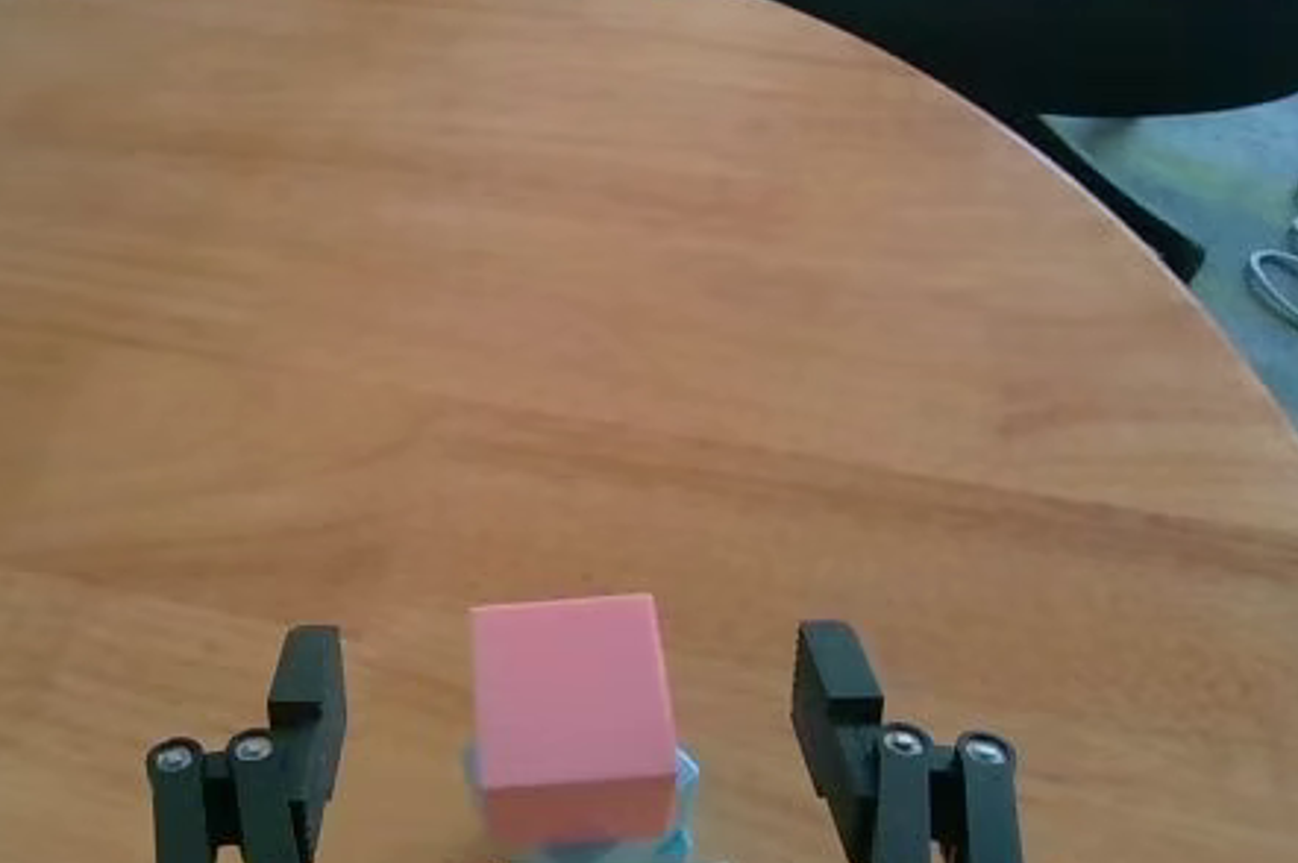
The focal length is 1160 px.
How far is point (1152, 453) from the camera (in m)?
0.303
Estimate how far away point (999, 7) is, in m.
0.955
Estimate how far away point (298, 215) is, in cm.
37.7
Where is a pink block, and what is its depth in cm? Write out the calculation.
Pixel: (574, 711)
Endpoints: (565, 602), (584, 840)
Size in the image = √((584 − 565)² + (840 − 602)²) = 239 px
True size ≈ 3.3 cm
Distance from the camera = focal length × true size / size in the image = 1160 × 3.3 / 239 = 16.0 cm
